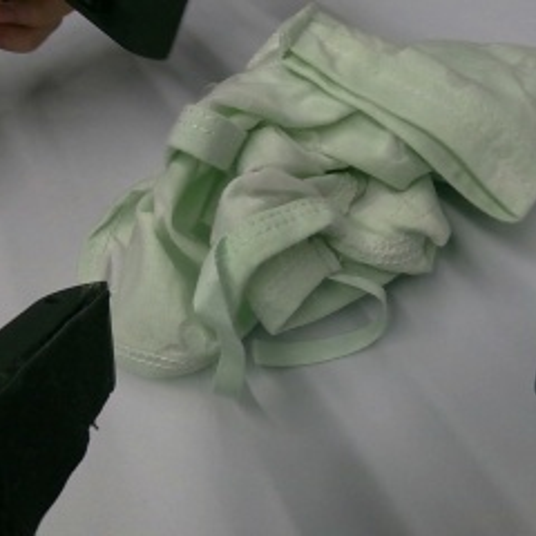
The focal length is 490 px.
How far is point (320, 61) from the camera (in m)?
0.143
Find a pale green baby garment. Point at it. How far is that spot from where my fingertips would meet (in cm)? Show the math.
Where the fingertips would meet: at (314, 296), depth ≈ 11.2 cm
Pale green baby garment: at (284, 215), depth ≈ 12.2 cm
Forward = object depth - fingertip depth = 12.2 - 11.2 = 1.0 cm
Right of the fingertips ≈ -0.7 cm
Down from the fingertips ≈ -2.0 cm
Distance = √(forward² + right² + down²) = √(1.0² + (-0.7)² + (-2.0)²) = 2.3 cm
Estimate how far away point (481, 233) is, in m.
0.164
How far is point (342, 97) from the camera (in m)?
0.141
